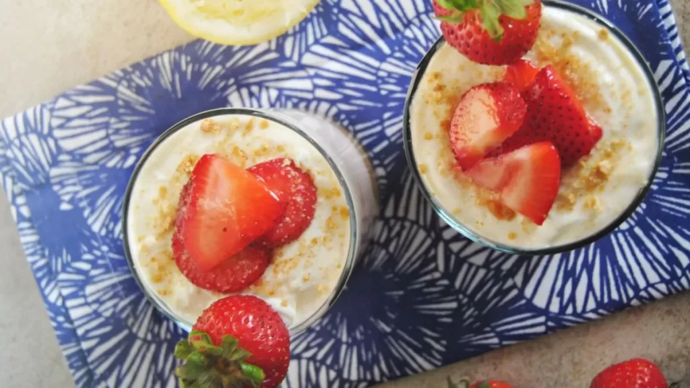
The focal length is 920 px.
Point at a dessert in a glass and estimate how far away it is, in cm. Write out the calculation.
Pixel: (248, 214)
Edges: (125, 234), (374, 191)
Apparent size = √((374 - 125)² + (234 - 191)²) = 253 px
Physical size ≈ 8.9 cm
Distance = focal length · physical size / apparent size = 920 · 8.9 / 253 = 32.4 cm
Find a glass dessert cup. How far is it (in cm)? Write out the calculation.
Pixel: (309, 141)
Edges: (122, 238), (371, 174)
Apparent size = √((371 - 122)² + (238 - 174)²) = 257 px
Physical size ≈ 9.3 cm
Distance = focal length · physical size / apparent size = 920 · 9.3 / 257 = 33.3 cm
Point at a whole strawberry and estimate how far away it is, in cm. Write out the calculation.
Pixel: (235, 345)
Edges: (176, 369), (288, 332)
Apparent size = √((288 - 176)² + (369 - 332)²) = 118 px
Physical size ≈ 3.7 cm
Distance = focal length · physical size / apparent size = 920 · 3.7 / 118 = 28.8 cm
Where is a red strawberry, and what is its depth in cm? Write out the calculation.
Pixel: (224, 211)
Edges: (192, 258), (248, 172)
Apparent size = √((248 - 192)² + (258 - 172)²) = 103 px
Physical size ≈ 3.4 cm
Distance = focal length · physical size / apparent size = 920 · 3.4 / 103 = 30.4 cm
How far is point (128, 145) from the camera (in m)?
0.380
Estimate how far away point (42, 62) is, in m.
0.393
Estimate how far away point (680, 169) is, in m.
0.351
